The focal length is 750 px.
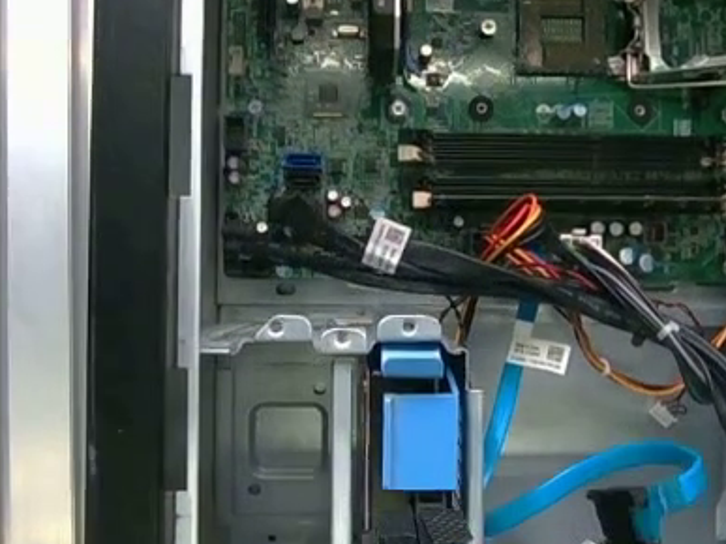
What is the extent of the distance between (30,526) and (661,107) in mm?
363

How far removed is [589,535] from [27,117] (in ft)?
1.121

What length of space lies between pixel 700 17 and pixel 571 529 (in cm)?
25.3

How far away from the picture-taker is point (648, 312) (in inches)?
11.13

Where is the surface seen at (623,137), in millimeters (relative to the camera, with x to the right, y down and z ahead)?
(120, -62, 341)

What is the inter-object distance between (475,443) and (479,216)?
14.9cm

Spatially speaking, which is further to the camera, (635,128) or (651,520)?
(635,128)

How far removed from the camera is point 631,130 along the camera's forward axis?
0.347m

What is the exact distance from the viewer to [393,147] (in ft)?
1.135

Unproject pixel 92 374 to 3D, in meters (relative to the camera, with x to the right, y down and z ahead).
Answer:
(-0.068, 0.026, 0.187)

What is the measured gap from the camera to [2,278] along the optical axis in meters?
0.363

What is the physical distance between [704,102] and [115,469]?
0.302 meters

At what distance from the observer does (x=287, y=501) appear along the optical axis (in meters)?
0.357

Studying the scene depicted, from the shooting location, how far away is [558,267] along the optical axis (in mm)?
295

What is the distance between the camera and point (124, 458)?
0.613 feet

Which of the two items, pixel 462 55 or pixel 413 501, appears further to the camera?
pixel 462 55

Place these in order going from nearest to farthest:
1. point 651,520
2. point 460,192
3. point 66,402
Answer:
point 651,520, point 460,192, point 66,402

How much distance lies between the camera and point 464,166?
0.338 metres

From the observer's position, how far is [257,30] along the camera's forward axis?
0.345 meters

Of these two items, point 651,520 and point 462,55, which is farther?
point 462,55

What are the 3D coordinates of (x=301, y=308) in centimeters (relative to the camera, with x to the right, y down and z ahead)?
(-2.9, 1.7, 35.7)

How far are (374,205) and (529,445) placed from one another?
0.139 metres

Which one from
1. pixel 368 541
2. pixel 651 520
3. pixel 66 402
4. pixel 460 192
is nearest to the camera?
pixel 651 520
